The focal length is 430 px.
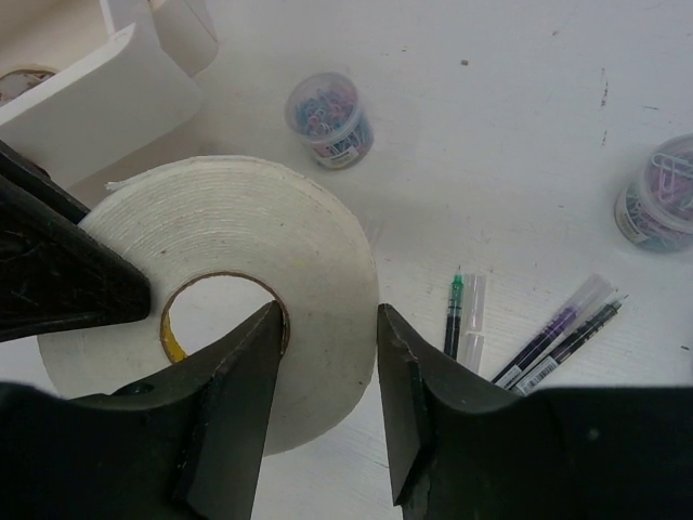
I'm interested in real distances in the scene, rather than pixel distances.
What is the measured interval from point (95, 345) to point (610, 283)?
0.976 ft

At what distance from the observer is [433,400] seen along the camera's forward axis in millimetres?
68

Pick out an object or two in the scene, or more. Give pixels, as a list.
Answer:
- flat white tape ring (314, 233)

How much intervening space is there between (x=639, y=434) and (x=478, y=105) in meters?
0.354

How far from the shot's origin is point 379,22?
15.39 inches

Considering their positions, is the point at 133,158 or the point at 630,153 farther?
the point at 133,158

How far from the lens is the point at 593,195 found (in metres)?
0.304

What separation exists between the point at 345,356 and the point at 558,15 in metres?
0.357

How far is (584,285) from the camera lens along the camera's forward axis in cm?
28.6

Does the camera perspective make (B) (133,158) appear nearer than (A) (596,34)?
No

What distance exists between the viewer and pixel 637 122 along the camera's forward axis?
0.309 metres

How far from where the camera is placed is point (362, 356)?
0.145 m

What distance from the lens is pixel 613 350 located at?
277 mm

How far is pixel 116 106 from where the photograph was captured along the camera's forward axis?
0.967 feet

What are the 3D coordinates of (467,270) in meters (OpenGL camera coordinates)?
(0.089, -0.003, -0.315)

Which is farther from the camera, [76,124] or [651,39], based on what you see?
[651,39]

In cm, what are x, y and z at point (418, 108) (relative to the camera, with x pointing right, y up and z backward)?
(6.1, 13.3, -35.8)
